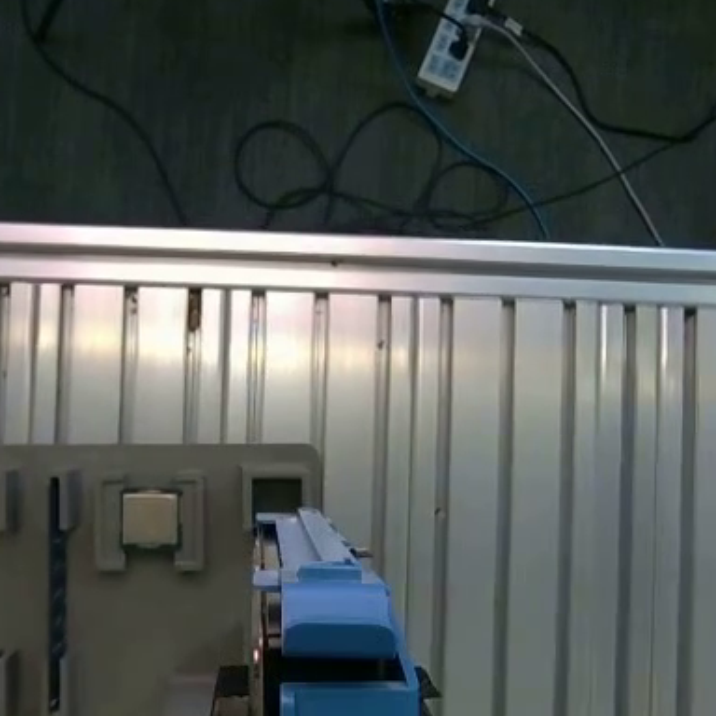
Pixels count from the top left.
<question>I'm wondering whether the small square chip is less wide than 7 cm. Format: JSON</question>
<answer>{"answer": true}</answer>
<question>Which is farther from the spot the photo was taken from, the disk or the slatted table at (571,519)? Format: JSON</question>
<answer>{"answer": "slatted table"}</answer>
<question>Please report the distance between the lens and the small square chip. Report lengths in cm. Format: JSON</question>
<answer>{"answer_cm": 43.9}</answer>
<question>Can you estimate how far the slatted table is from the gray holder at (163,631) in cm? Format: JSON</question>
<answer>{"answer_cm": 26.5}</answer>
